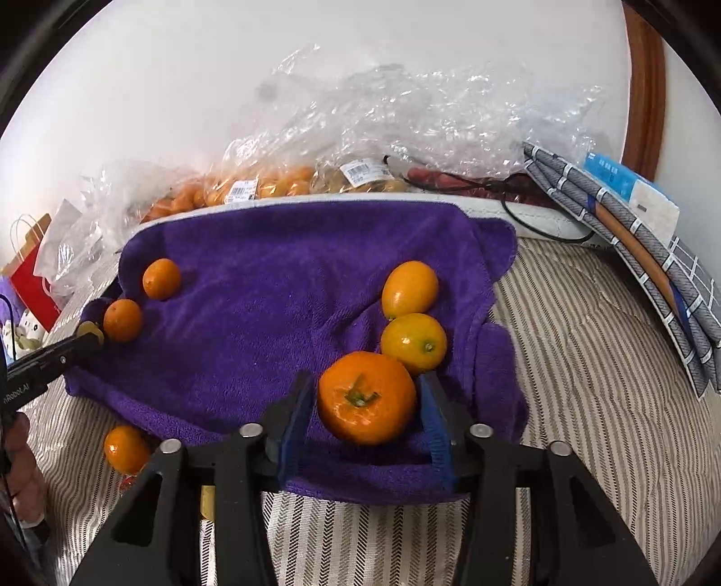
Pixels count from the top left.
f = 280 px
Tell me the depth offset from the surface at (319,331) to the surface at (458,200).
about 67 millimetres
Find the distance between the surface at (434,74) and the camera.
about 246 millimetres
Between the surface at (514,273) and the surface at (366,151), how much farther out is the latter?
about 82 millimetres
